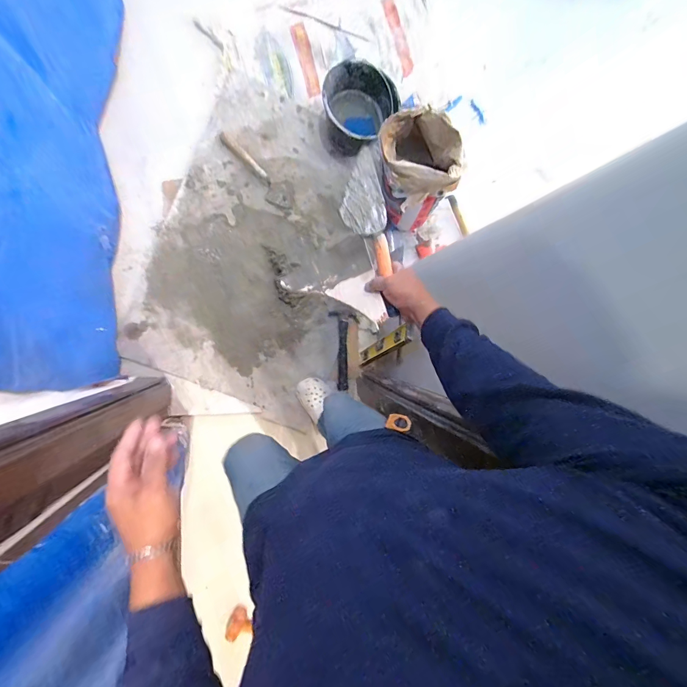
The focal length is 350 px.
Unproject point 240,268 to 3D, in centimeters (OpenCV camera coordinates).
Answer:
(-37.7, -27.6, 126.8)

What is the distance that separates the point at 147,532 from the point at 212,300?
1.004m

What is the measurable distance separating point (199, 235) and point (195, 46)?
0.744 metres

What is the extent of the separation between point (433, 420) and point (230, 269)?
0.919 m

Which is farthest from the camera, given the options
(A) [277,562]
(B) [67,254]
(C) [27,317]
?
(B) [67,254]

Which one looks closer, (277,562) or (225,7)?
(277,562)

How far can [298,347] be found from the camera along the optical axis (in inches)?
52.39

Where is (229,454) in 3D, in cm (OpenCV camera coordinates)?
(-26.0, 25.3, 78.8)

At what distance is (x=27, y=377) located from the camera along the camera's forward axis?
2.581 ft

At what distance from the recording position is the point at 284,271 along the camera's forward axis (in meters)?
1.220

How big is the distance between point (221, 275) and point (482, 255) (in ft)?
2.905

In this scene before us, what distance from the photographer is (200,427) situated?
1.280 metres

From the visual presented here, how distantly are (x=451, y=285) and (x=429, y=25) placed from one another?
1263mm

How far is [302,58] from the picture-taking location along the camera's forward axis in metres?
1.273

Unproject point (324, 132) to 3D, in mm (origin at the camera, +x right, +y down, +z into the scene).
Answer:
(-71, -804, 1315)

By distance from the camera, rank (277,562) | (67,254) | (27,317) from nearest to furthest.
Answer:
1. (277,562)
2. (27,317)
3. (67,254)

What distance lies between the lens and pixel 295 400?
135.3 centimetres

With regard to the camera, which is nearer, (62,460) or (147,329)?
(62,460)

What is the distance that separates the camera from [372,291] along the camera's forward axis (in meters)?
0.619

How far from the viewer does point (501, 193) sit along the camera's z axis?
1.510 metres

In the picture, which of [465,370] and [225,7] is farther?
[225,7]

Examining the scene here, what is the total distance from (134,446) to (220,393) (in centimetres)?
89.9

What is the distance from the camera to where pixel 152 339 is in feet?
3.980
